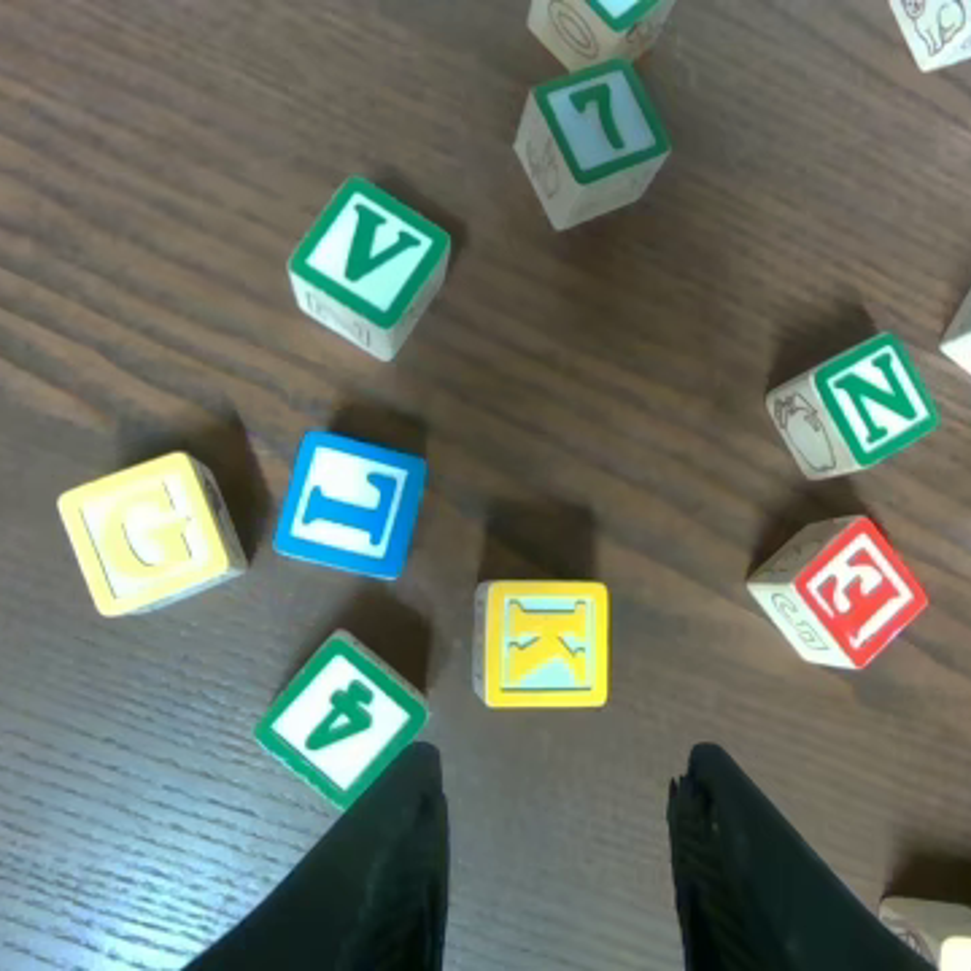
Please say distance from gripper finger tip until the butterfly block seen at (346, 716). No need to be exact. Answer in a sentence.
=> The distance from the fingertips to the butterfly block seen at (346, 716) is 119 mm.
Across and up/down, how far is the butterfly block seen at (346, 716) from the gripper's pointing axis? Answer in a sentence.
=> In the gripper's own frame, pointing the fingers straight at the butterfly block seen at (346, 716) calls for a shift of 47 mm to the left and 65 mm down.
